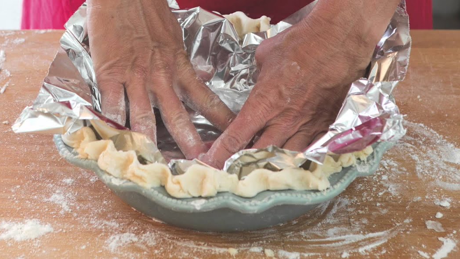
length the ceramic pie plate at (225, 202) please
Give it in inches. It measures roughly 9.7 in.
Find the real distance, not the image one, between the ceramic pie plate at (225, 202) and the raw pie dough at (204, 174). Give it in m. The distance is about 0.028 m.
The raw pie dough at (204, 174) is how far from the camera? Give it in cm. Looks like 62.4 cm.
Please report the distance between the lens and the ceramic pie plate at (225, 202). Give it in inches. About 24.1 in.
